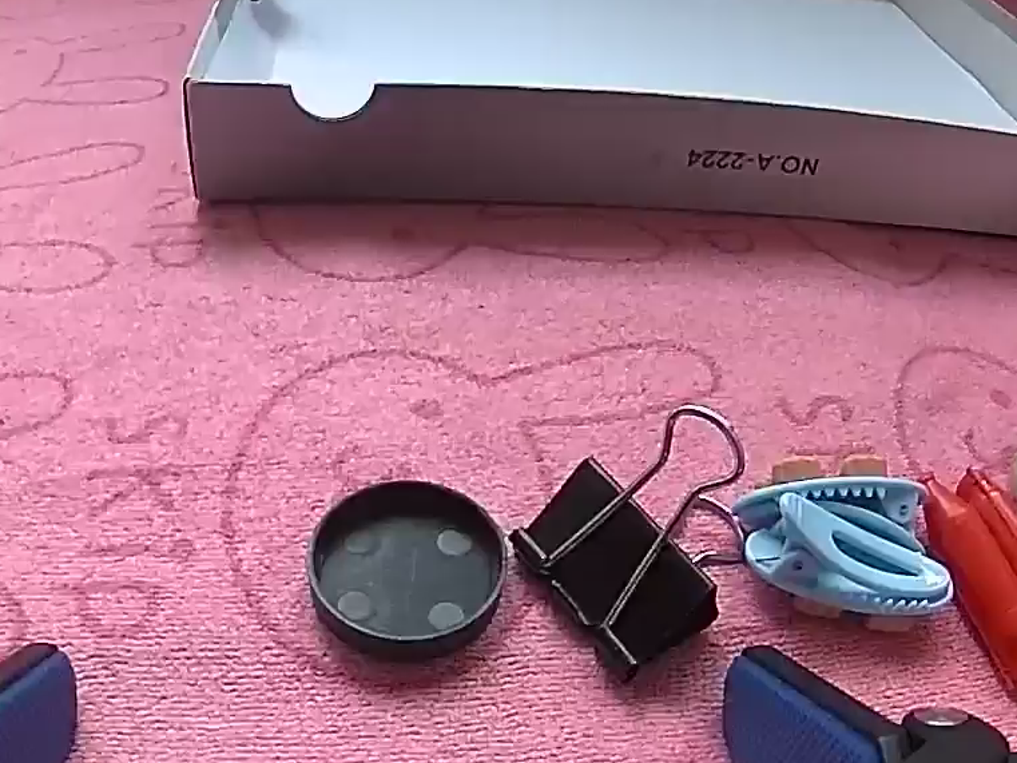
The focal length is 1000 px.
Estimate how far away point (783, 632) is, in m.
0.168
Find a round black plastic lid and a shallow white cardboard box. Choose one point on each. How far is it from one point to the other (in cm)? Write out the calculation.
Round black plastic lid: pixel (406, 567), depth ≈ 17.4 cm
Shallow white cardboard box: pixel (680, 166), depth ≈ 25.3 cm
Offset in the image plane ≈ 11.9 cm
Depth offset = 25.3 - 17.4 = 7.9 cm
Distance = √(offset in the image plane² + depth offset²) = √(11.9² + 7.9²) = 14.3 cm
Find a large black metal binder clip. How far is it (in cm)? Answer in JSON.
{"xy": [620, 560], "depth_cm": 16.6}
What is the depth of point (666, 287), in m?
0.240
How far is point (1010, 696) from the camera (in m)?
0.156
